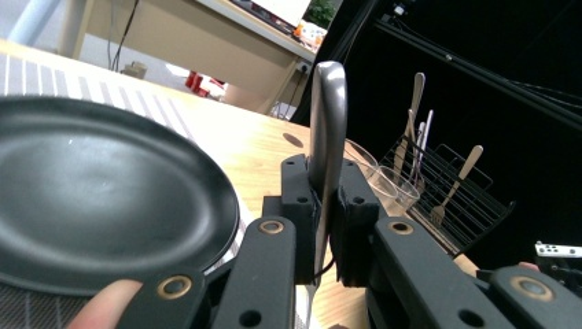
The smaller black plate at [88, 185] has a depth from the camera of 24.2 centimeters.
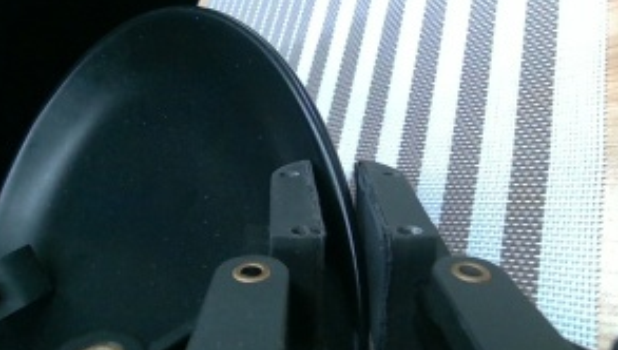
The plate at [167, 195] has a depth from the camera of 16.9 centimeters.
